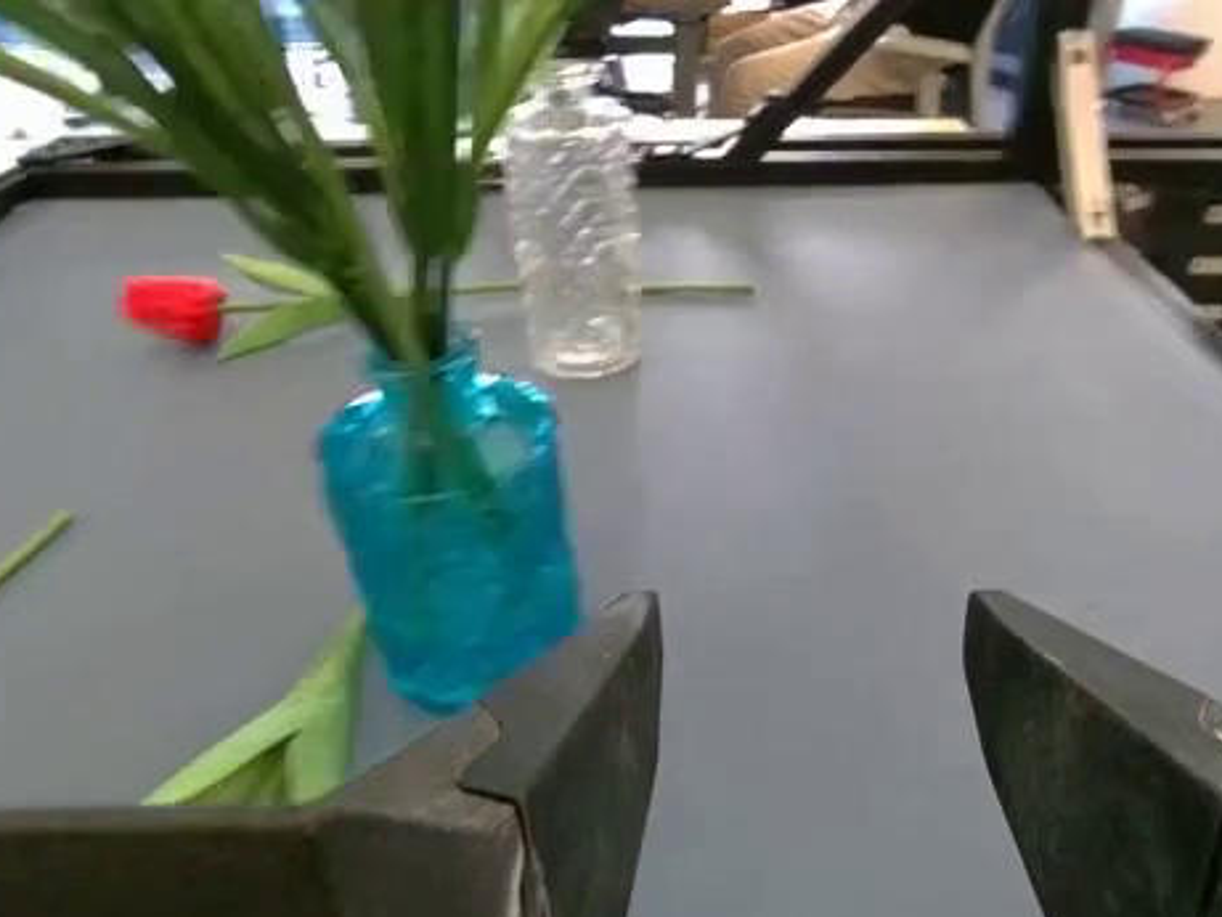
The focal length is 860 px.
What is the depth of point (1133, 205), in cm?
66.4
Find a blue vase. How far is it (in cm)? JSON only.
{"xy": [454, 534], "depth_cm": 22.4}
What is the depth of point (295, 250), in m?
0.184
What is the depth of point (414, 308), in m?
0.203
